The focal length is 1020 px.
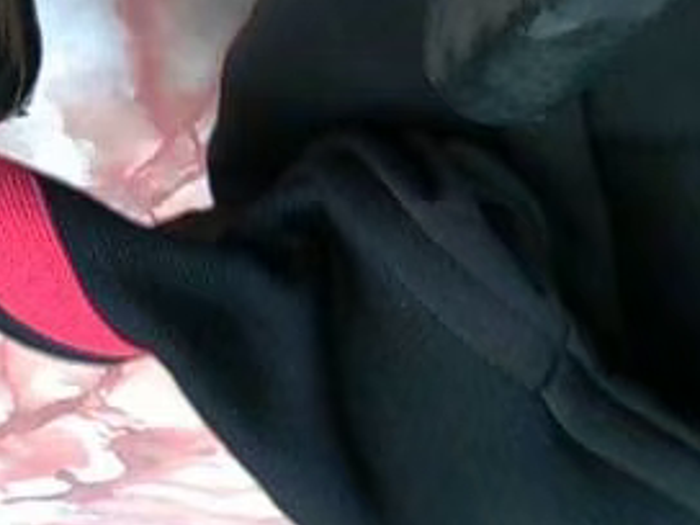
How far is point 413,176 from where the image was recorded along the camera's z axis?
0.135 meters

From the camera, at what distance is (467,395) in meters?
0.151

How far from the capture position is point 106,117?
255 millimetres

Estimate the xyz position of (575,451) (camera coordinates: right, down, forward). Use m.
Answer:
(0.031, 0.026, 0.151)

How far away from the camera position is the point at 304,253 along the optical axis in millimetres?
144

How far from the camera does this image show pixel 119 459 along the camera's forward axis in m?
0.474

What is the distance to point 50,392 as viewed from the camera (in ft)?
1.313

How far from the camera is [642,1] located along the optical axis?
72 millimetres

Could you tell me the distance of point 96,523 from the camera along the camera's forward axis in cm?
55.0

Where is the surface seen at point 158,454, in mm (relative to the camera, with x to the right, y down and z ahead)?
(-89, 88, 473)

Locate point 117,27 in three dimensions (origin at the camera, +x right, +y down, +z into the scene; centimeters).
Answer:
(-5.3, -5.4, 22.8)

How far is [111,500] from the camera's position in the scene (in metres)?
0.521
